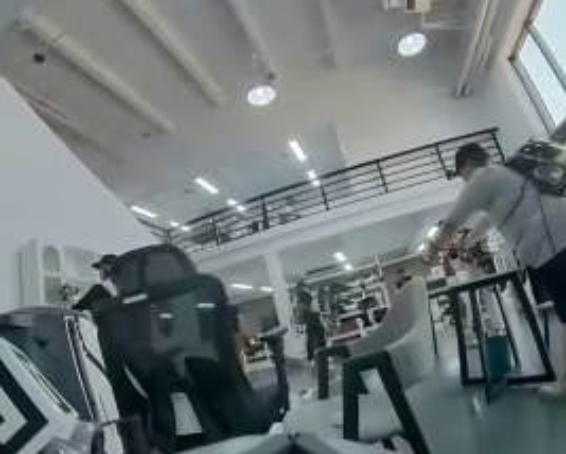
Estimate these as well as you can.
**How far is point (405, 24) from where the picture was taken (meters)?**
It's about 5.71 m away.

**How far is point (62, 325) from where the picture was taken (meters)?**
It's about 1.35 m away.

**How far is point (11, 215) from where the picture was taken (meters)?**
It's about 2.44 m away.

